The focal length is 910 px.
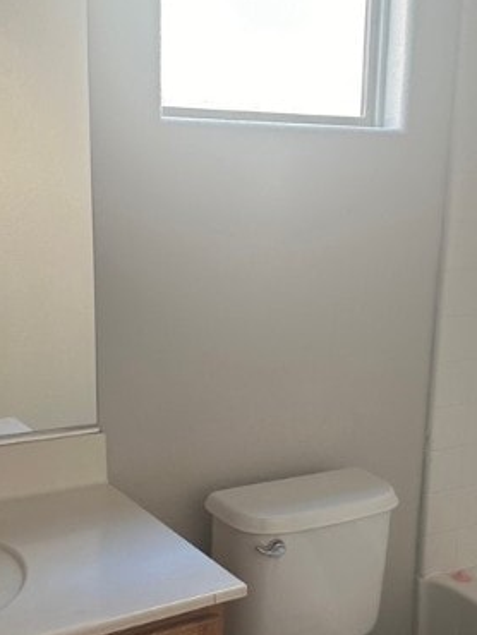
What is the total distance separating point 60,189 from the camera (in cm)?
172

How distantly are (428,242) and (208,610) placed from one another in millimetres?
1141

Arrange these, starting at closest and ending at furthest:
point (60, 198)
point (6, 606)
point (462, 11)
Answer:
point (6, 606) < point (60, 198) < point (462, 11)

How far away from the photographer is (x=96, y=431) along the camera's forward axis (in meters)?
1.80

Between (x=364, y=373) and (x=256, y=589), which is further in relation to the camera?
(x=364, y=373)

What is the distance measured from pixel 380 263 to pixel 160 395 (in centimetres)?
61

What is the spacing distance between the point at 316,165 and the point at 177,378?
1.79 feet

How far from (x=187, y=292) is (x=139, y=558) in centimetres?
62

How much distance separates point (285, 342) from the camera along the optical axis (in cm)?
203

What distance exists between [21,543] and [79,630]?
0.33 metres

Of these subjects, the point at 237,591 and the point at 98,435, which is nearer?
the point at 237,591

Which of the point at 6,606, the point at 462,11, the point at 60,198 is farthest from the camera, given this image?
the point at 462,11

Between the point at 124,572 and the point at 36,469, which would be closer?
the point at 124,572

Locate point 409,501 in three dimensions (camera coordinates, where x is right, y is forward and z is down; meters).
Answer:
(0.44, 2.28, 0.47)

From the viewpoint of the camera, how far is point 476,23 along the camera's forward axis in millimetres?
2135

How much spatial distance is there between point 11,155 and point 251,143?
496mm

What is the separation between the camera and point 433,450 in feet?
7.45

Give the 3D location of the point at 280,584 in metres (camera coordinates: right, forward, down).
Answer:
(0.09, 1.83, 0.55)

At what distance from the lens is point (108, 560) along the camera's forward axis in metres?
1.45

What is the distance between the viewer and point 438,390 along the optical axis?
2.25 metres

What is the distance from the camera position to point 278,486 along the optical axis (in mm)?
1956

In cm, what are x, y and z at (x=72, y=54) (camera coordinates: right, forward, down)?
(-30, 170, -47)

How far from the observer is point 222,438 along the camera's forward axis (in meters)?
1.99
